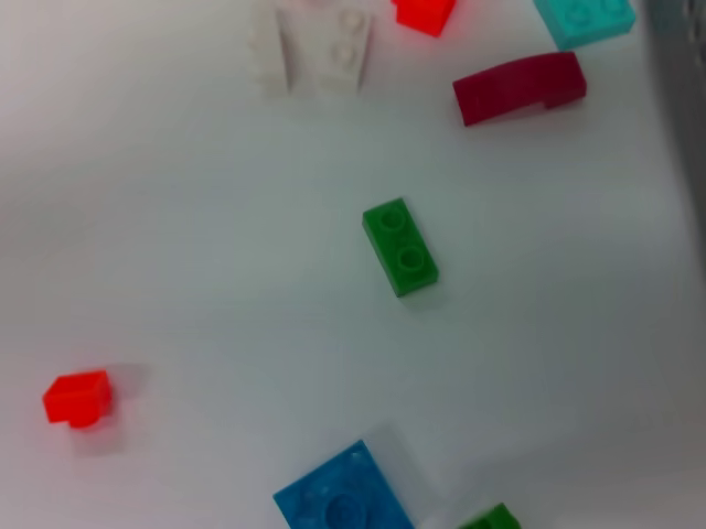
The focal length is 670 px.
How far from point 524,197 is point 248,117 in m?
0.11

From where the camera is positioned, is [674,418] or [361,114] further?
[361,114]

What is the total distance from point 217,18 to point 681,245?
0.651 feet

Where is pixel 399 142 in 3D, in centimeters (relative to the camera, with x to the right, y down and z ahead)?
(1.5, -4.8, 25.5)

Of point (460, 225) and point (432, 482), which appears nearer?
point (432, 482)

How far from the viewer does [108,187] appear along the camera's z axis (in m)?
0.24

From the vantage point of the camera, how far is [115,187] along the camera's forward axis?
244mm

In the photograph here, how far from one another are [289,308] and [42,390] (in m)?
0.08

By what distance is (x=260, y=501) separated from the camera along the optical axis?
20.6cm

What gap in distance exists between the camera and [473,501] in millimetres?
208

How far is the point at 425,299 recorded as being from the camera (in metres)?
0.23

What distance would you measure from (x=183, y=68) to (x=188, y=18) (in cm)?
2.4

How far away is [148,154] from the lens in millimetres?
250

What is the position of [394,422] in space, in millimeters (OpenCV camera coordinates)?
(11, 50, 217)

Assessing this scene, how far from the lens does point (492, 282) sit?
0.772 ft

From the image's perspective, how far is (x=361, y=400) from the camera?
21.9 centimetres

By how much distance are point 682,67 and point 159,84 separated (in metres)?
0.19

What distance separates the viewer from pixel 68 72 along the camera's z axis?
26.2 centimetres

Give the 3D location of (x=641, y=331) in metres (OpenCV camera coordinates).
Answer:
(0.096, 0.021, 0.231)

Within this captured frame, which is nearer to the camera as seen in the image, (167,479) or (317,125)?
(167,479)

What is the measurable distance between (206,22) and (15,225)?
10.8 cm
